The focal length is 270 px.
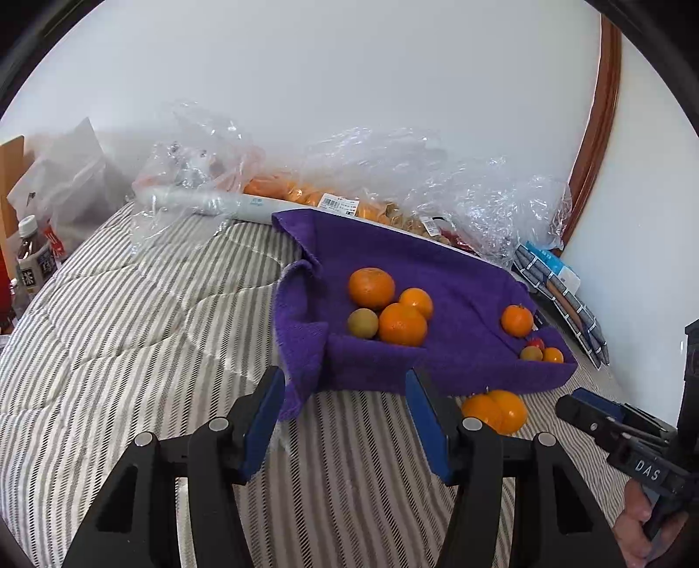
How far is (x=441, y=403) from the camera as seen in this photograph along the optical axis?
86mm

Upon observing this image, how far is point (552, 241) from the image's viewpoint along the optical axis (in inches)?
13.65

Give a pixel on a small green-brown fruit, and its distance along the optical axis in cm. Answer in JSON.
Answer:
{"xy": [362, 323], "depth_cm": 19.8}

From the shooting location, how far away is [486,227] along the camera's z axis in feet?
1.353

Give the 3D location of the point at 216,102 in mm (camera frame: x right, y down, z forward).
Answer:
(-219, -340, 320)

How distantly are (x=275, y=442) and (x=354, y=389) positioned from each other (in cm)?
6.5

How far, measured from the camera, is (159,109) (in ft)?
0.967

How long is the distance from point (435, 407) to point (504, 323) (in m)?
0.253

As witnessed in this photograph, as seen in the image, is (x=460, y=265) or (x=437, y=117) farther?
(x=437, y=117)

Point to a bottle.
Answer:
(31, 258)

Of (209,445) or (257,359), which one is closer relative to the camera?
(209,445)

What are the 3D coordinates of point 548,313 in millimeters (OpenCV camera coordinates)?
(400, 21, 418)

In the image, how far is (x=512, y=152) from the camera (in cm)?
45.3

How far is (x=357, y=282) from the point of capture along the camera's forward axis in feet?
0.752

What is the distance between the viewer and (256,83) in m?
0.316

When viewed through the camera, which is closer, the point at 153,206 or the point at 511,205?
the point at 153,206

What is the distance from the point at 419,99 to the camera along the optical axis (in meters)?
0.373

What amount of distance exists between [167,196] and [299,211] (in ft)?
0.489
